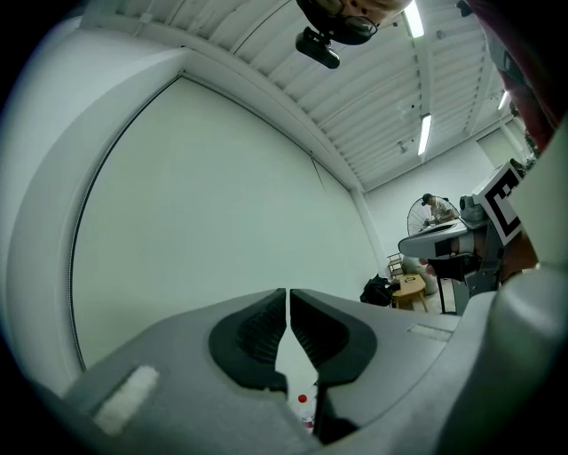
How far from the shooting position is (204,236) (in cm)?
40.8

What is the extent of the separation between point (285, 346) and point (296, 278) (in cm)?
31.3

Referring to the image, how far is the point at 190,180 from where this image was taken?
17.00 inches

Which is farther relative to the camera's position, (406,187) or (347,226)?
(406,187)

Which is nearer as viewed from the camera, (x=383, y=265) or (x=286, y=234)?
(x=286, y=234)

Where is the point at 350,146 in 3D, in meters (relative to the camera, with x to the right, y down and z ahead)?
(1.165, -1.431, 2.055)

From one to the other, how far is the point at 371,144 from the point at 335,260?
2.41 metres

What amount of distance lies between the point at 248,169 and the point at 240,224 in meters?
0.35

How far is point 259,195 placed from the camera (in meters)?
0.68

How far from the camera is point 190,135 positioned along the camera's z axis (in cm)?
48.5

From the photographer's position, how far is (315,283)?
73.6 cm

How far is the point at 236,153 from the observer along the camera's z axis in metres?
0.67

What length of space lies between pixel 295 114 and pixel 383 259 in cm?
290.6

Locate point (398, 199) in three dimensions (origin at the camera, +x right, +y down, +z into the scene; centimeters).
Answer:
(298.8, -70.2, 289.4)

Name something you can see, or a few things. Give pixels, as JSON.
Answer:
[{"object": "person", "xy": [435, 206]}]

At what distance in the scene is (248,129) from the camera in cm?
86.0

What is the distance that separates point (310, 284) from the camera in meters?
0.70
